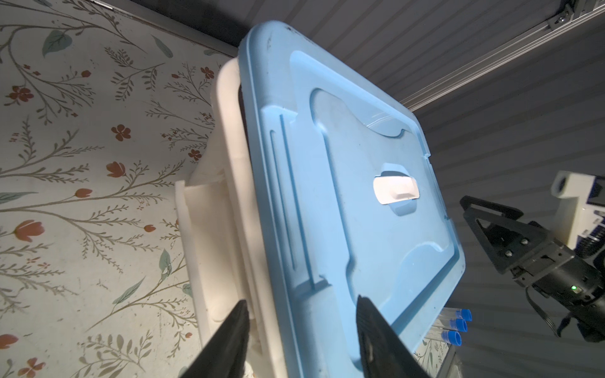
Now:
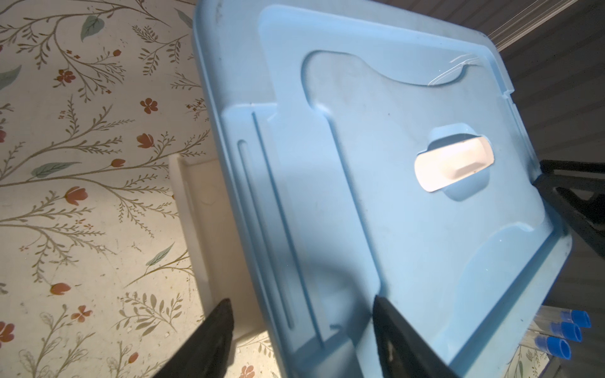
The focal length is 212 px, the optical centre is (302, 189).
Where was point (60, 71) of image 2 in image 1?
[14, 87]
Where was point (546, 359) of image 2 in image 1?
[447, 348]
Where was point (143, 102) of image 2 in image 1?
[114, 128]
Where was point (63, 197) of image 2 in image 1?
[12, 232]
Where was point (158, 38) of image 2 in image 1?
[133, 63]
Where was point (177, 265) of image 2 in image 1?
[147, 300]
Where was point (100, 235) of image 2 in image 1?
[58, 274]
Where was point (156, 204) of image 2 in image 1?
[126, 237]
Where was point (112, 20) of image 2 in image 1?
[81, 38]
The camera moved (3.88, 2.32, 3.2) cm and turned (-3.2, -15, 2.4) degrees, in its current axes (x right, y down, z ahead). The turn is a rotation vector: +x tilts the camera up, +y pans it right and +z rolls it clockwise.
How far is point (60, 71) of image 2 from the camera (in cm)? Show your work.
In image 1: (14, 87)
Lens distortion: small, but non-square pixels can throw off triangulation
Estimated depth ≈ 20.8 cm
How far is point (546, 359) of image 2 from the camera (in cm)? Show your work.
In image 1: (447, 348)
Lens distortion: small, but non-square pixels can throw off triangulation
Estimated depth ≈ 48.6 cm
